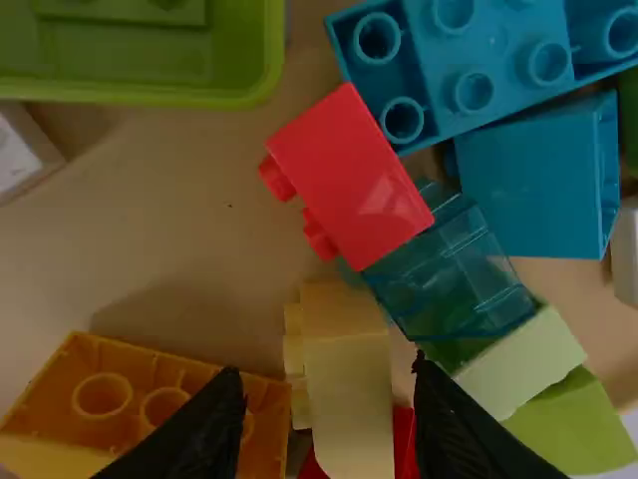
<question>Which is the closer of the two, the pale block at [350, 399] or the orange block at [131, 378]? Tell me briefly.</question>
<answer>The pale block.</answer>
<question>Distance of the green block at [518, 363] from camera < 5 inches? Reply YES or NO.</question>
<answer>YES.</answer>
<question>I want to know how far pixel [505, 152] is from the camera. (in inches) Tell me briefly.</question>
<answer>The depth is 3.3 inches.</answer>
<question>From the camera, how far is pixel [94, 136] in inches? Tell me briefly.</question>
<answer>Depth: 3.8 inches.</answer>
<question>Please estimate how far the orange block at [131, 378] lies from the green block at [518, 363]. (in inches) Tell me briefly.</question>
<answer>Estimated: 4.0 inches.</answer>
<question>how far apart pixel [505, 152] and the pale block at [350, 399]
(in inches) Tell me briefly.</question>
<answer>Estimated: 2.5 inches.</answer>
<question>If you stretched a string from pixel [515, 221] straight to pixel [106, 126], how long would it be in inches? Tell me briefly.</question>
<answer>Just about 4.0 inches.</answer>
